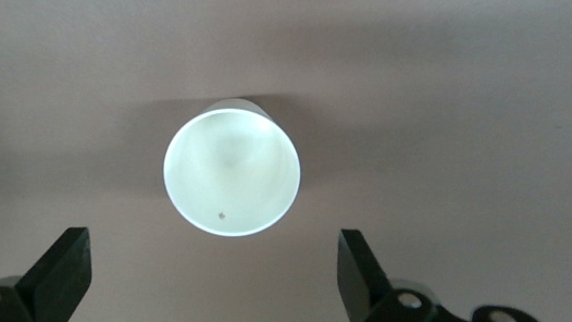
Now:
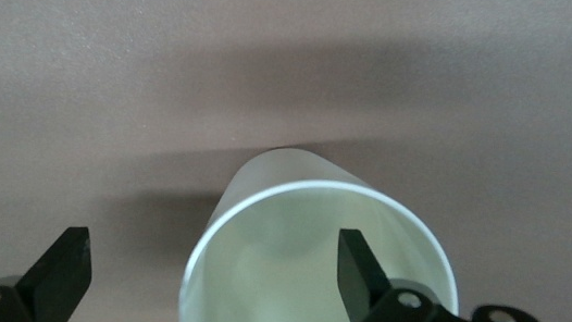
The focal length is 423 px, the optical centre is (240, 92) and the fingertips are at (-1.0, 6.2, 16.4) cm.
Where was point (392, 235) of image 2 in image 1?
[287, 163]
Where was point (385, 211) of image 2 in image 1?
[285, 145]
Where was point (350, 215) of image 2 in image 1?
[266, 144]
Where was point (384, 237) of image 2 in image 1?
[283, 164]
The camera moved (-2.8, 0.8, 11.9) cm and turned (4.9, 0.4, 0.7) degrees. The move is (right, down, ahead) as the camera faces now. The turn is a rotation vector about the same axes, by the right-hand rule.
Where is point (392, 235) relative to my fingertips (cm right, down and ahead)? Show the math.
In image 1: (287, 163)
Lens distortion: small
Without the rotation = (287, 163) rotated by (-4.9, -0.4, -0.7) degrees = (286, 200)
Parallax in x = 286 - 392 = -106 px
Pixels from centre = 286 - 240 = 46 px
Depth = (focal length * move right - pixels from centre * move ahead) / parallax = (423 * (-2.8) - 46 * 11.9) / (-106) = (-1184.4 - 547.4) / (-106) = -1731.8 / (-106) = 16.3 cm
Right of the camera = (x - centre x) * depth / focal length = (392 - 240) * 16.3 / 423 = 5.9 cm
Down from the camera = (y - centre y) * depth / focal length = (235 - 92) * 16.3 / 423 = 5.5 cm
From the fingertips = (right, down, depth) - fingertips = (5.9, 5.5, 16.3) - (-1.0, 6.2, 16.4) = (6.9, -0.7, -0.1) cm
Would the fingertips close on that exact spot? no
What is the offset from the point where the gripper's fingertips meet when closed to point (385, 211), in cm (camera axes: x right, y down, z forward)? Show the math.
In image 1: (285, 145)
Lens distortion: small
Without the rotation = (285, 145) rotated by (-4.9, -0.4, -0.7) degrees = (284, 182)
Parallax in x = 284 - 385 = -101 px
Pixels from centre = 284 - 240 = 44 px
Depth = (focal length * move right - pixels from centre * move ahead) / parallax = (423 * (-2.8) - 44 * 11.9) / (-101) = (-1184.4 - 523.6) / (-101) = -1708 / (-101) = 16.9 cm
Right of the camera = (x - centre x) * depth / focal length = (385 - 240) * 16.9 / 423 = 5.8 cm
Down from the camera = (y - centre y) * depth / focal length = (211 - 92) * 16.9 / 423 = 4.8 cm
From the fingertips = (right, down, depth) - fingertips = (5.8, 4.8, 16.9) - (-1.0, 6.2, 16.4) = (6.8, -1.4, 0.5) cm
Would the fingertips close on that exact spot? no
